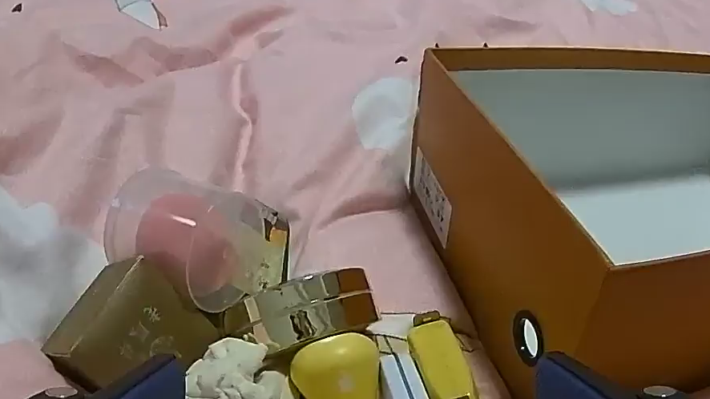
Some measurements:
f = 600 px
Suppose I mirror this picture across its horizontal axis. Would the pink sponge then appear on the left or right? Left.
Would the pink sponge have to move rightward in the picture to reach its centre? Yes.
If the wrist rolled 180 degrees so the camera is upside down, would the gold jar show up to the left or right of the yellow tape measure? Right.
